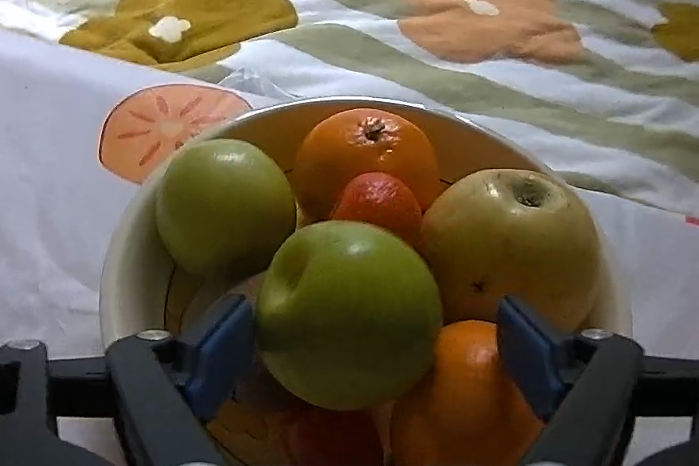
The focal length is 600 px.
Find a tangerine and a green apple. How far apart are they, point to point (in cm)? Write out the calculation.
Tangerine: at (346, 145), depth: about 23.3 cm
Green apple: at (346, 307), depth: about 12.9 cm
Difference in the image plane: about 3.9 cm
Depth difference = 23.3 - 12.9 = 10.4 cm
Straight-line distance = sqrt(difference in the image plane^2 + depth difference^2) = sqrt(3.9^2 + 10.4^2) = 11.1 cm
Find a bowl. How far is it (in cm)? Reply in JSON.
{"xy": [147, 292], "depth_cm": 20.8}
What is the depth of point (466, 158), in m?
0.28
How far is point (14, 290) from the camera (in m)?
0.22
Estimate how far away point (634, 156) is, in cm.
59.8
